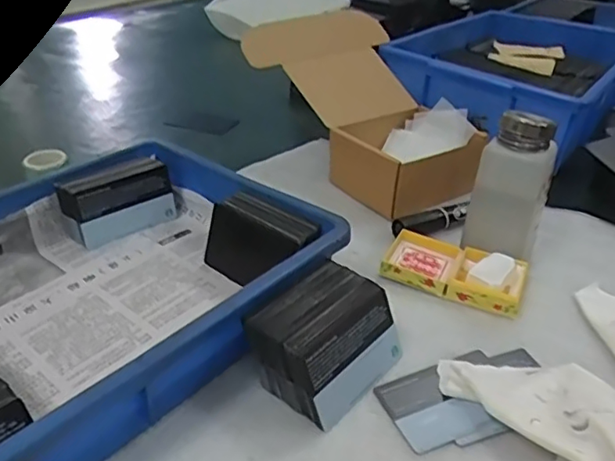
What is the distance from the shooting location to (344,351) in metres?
0.352

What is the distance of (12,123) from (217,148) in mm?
1056

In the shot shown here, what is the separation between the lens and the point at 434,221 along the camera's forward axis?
52.1 centimetres

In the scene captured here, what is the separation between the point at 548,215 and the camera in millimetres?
540

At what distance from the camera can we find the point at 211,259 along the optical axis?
0.465 m

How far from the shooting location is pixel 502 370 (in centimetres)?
37.3

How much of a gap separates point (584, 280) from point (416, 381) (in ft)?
0.618

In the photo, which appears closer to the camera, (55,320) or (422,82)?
(55,320)

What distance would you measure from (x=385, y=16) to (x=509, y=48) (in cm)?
19.0

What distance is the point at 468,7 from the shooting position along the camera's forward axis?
3.167ft

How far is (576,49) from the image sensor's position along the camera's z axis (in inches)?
34.06

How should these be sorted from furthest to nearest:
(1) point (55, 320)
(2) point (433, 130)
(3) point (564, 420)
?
(2) point (433, 130) > (1) point (55, 320) > (3) point (564, 420)

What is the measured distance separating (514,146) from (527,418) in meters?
0.197

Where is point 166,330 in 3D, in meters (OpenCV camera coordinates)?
(-0.099, 0.070, 0.403)

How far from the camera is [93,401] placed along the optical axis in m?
0.286

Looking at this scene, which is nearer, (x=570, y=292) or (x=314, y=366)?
(x=314, y=366)

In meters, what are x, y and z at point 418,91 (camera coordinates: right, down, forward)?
(0.127, -0.159, 0.656)

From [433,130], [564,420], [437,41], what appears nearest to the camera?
[564,420]

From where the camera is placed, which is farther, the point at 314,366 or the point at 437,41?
the point at 437,41

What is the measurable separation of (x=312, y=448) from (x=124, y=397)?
0.360 ft

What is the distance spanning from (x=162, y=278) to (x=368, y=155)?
21.5 cm

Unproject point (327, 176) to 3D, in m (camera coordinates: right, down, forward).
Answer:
(0.021, -0.056, 0.596)

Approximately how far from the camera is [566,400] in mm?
340
